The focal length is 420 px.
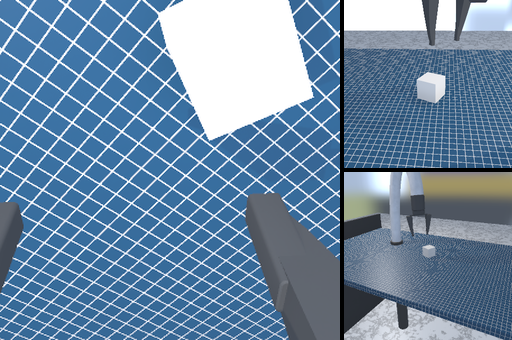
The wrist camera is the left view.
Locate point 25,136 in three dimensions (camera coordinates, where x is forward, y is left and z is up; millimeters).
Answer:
(267, 93, 22)

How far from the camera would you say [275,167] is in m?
0.30

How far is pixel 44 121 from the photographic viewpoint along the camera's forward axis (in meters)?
0.26

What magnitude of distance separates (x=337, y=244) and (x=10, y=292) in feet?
0.90

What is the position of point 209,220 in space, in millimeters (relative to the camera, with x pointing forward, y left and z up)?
(325, -30, -38)

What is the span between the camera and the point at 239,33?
0.19 m

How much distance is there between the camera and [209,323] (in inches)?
15.76

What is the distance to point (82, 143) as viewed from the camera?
0.27m

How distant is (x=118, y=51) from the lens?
0.793 feet

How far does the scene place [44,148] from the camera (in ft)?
0.90

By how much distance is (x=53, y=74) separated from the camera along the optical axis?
246 mm

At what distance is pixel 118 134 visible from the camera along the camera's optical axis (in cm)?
27.3

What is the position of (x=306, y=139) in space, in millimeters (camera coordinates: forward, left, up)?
(290, -92, 21)
